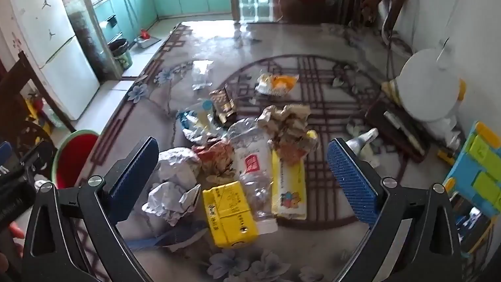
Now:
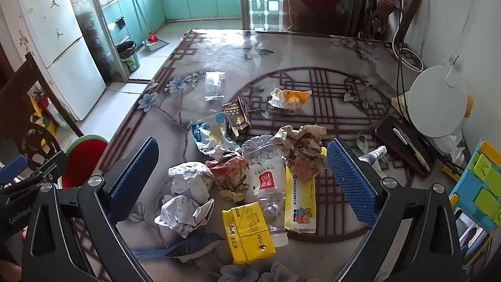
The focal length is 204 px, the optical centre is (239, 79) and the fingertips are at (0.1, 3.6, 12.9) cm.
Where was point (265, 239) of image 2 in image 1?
[246, 221]
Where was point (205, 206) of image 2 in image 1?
[191, 192]
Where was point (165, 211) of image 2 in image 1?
[152, 198]
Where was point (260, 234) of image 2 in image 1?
[241, 214]
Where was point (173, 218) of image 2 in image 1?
[160, 204]
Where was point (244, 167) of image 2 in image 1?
[230, 152]
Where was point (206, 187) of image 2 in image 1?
[193, 174]
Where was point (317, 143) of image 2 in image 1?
[302, 124]
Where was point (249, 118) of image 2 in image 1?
[236, 105]
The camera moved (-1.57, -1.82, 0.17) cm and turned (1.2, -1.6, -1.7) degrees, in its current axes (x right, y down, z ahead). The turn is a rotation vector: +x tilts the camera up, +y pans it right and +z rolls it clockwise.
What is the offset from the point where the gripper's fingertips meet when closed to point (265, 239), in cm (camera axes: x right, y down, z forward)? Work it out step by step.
Same point in image 1: (246, 221)
Lens distortion: too large to triangulate
Depth ~ 13.4 cm
Right of the camera ~ 2.2 cm
Down from the camera ~ 13.8 cm
From the fingertips = (right, down, depth) - fingertips = (2.2, 13.8, 13.4) - (0.1, 3.6, 12.9) = (2.1, 10.2, 0.5) cm
Between the fingers? no
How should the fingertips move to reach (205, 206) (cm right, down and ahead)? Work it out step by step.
Same point in image 1: (191, 192)
Lens distortion: too large to triangulate
Depth ~ 23.9 cm
Right of the camera ~ -4.7 cm
Down from the camera ~ 17.5 cm
From the fingertips = (right, down, depth) - fingertips = (-4.7, 17.5, 23.9) - (0.1, 3.6, 12.9) = (-4.8, 13.9, 11.0) cm
Between the fingers? no
